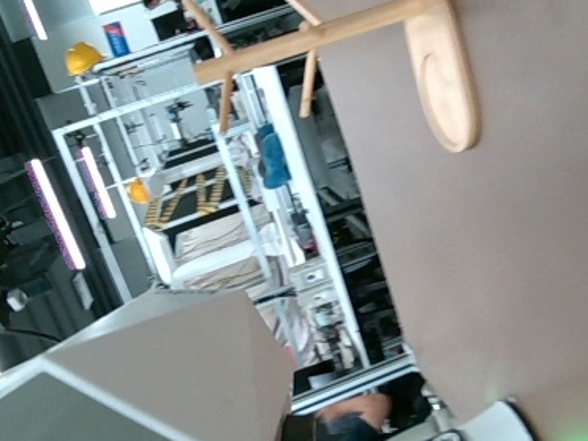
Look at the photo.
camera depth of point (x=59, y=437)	6.2 inches
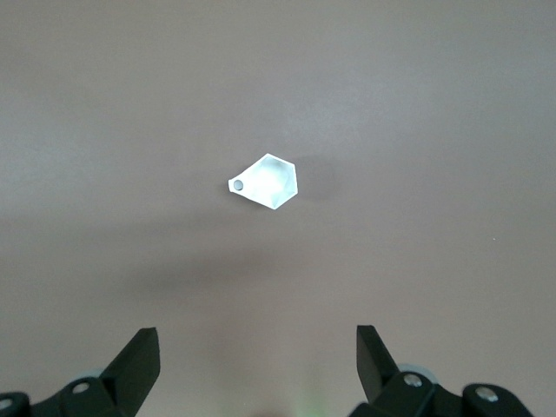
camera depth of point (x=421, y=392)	3.8 inches
